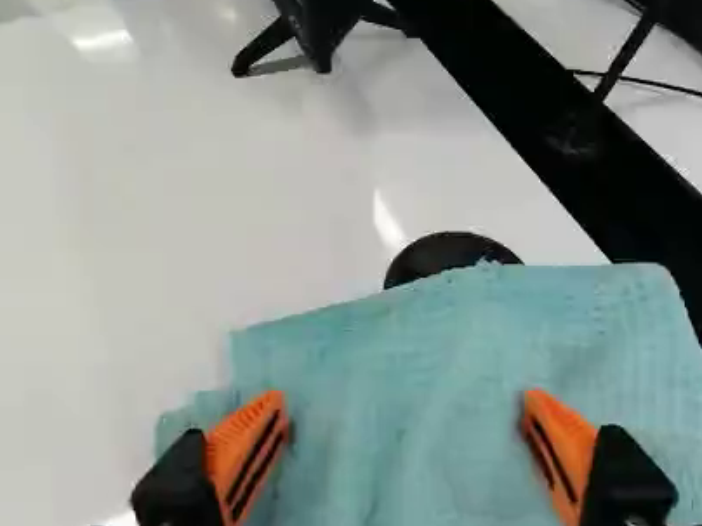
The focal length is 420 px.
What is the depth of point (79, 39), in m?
0.32
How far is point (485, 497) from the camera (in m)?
0.16
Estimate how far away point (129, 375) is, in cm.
20.3
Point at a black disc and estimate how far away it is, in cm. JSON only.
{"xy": [433, 254], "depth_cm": 24.7}
